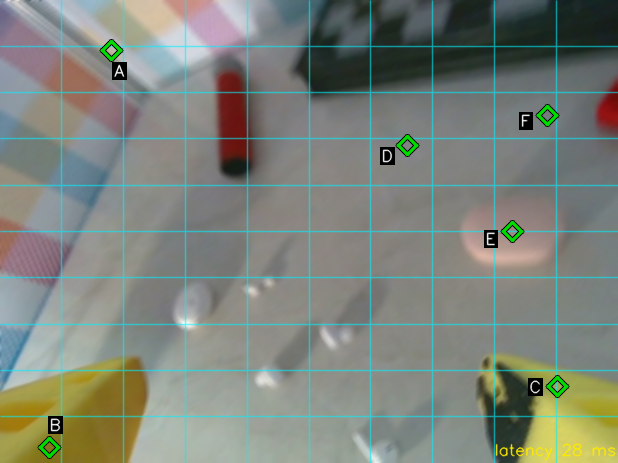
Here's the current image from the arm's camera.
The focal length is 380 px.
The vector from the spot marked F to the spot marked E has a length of eleven centimetres.
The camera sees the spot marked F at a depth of twenty-eight centimetres.
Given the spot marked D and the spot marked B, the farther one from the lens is the spot marked D.
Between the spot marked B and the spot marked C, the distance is nine centimetres.
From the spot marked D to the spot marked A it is seventy-three centimetres.
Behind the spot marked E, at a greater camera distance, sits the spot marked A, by fifty-five centimetres.
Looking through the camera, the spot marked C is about seven centimetres away.
